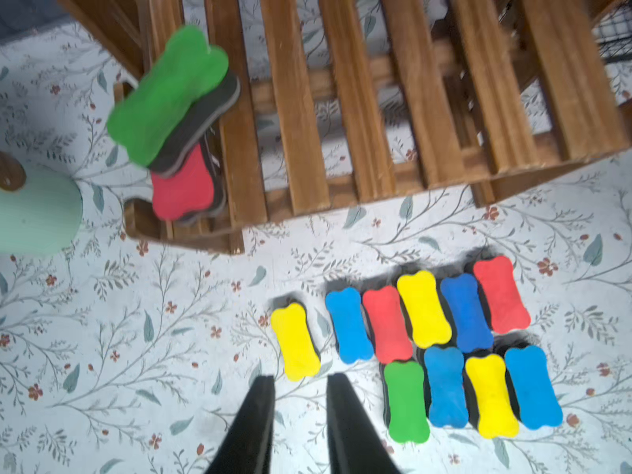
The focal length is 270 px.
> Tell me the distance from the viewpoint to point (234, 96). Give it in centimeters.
14.5 centimeters.
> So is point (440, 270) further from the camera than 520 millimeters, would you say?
No.
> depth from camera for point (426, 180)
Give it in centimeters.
16.4 centimeters.
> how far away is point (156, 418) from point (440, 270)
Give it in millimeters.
357 millimeters.
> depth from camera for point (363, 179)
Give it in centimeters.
16.3 centimeters.
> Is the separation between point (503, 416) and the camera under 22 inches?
Yes.
